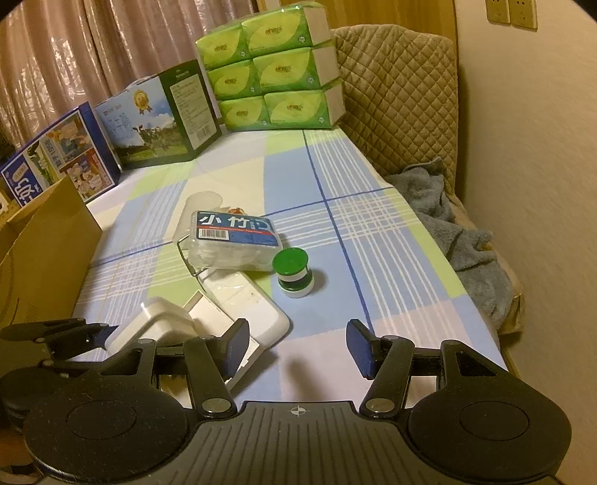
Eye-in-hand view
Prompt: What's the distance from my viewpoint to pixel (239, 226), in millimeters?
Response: 260 millimeters

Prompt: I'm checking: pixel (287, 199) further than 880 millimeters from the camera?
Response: nope

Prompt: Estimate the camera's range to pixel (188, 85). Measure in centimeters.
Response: 46.3 centimeters

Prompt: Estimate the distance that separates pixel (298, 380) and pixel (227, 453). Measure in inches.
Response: 6.3 inches

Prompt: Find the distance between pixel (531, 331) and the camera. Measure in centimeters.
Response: 58.1 centimeters

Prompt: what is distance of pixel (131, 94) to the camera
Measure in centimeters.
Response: 43.0 centimeters

